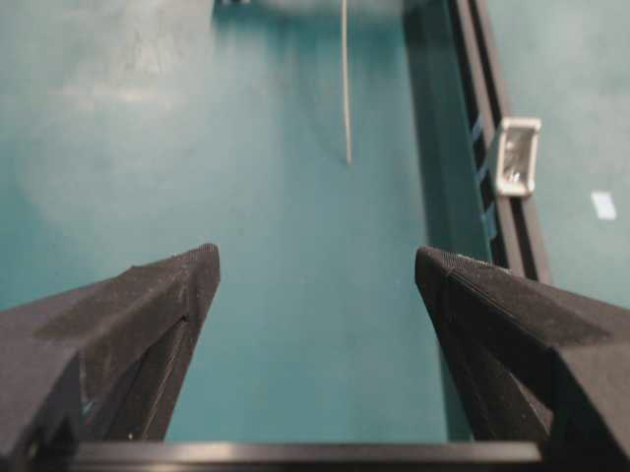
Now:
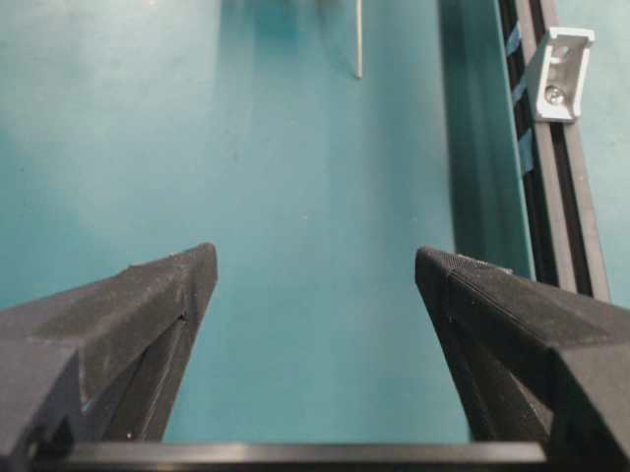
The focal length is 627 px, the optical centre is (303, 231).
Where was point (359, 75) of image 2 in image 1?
[349, 160]
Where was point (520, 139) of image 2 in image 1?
[485, 212]
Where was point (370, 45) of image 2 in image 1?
[355, 137]
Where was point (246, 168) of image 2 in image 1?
[249, 241]
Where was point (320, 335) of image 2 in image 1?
[315, 385]
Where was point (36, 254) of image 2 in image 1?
hidden
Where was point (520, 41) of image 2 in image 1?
[481, 130]
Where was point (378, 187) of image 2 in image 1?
[364, 256]
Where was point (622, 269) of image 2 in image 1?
hidden
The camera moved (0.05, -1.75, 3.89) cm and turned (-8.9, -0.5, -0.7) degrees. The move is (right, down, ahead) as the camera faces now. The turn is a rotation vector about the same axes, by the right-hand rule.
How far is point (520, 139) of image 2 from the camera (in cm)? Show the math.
Same point in image 1: (485, 212)
Lens distortion: small
Corrected for the turn = (485, 212) rotated by (8.9, 0.5, 0.7) degrees = (495, 115)
Shift in x = 495 - 520 = -25 px
Pixels from centre = 495 - 303 = 192 px
Depth = (focal length * move right - pixels from centre * move ahead) / shift = (627 * 0.05 - 192 * 3.89) / (-25) = (31.35 - 746.88) / (-25) = -715.53 / (-25) = 28.6 cm
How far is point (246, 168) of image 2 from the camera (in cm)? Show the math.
Same point in image 1: (249, 241)
Lens distortion: small
Corrected for the turn = (249, 241) rotated by (8.9, 0.5, 0.7) degrees = (255, 142)
Shift in y = 142 - 168 = -26 px
Pixels from centre = 142 - 231 = -89 px
Depth = (focal length * move down - pixels from centre * move ahead) / shift = (627 * (-1.75) - (-89) * 3.89) / (-26) = (-1097.25 - (-346.21)) / (-26) = -751.04 / (-26) = 28.9 cm
